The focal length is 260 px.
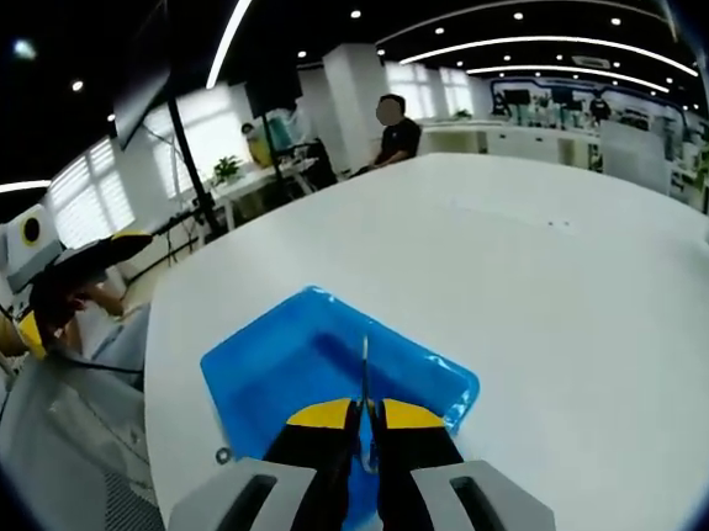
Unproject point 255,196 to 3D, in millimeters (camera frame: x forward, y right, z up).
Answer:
(2634, -1078, 757)

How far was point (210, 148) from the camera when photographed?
333.3cm

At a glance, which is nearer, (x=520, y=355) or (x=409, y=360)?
(x=409, y=360)

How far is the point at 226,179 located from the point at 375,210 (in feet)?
9.176

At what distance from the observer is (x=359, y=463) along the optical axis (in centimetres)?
13.1

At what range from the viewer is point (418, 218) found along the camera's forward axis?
0.443m

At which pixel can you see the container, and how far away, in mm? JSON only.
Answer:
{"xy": [300, 366], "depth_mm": 214}

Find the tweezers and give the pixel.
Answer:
[366,383]

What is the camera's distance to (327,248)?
0.422m

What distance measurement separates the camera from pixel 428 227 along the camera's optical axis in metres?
0.405

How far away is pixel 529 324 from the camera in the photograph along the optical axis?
190 mm

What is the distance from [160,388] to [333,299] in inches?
9.52

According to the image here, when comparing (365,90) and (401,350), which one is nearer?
(401,350)

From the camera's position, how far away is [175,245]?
333.4 cm

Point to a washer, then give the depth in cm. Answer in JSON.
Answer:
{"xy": [222, 457], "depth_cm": 14.3}

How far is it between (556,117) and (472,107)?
7.906 ft

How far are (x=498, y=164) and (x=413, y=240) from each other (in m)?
0.585

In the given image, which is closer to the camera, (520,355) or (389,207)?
(520,355)

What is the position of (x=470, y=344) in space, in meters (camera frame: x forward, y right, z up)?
(0.195, 0.096, -0.066)

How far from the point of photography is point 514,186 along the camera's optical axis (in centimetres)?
50.4
